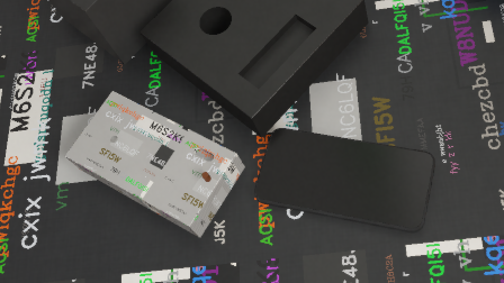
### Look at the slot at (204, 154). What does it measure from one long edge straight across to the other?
0.3 inches

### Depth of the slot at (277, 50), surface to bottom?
0.4 inches

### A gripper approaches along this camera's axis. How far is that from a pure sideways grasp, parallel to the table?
62°

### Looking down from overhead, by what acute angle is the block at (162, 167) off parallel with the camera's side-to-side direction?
32°

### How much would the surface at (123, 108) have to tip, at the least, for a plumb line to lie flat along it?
90°

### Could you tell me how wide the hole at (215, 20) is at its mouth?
1.3 inches

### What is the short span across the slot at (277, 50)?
1.0 inches

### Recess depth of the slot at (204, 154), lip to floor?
0.2 inches

